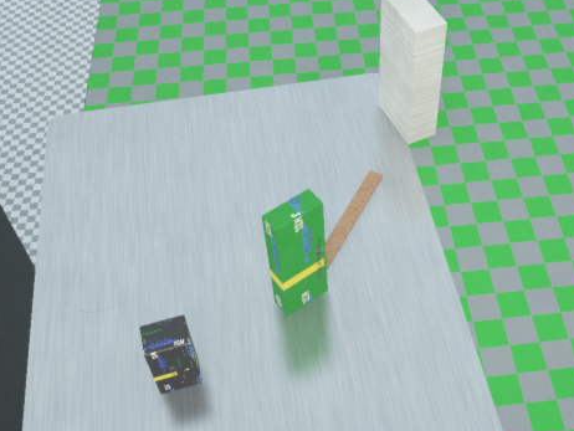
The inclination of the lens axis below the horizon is 52°.
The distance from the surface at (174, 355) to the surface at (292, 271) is 11.7 centimeters.
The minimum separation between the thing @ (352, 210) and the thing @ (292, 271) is 1.1 centimeters.
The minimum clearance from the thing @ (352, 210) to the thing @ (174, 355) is 13.6 centimeters.
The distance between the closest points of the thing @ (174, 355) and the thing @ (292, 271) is 8.3 centimeters.
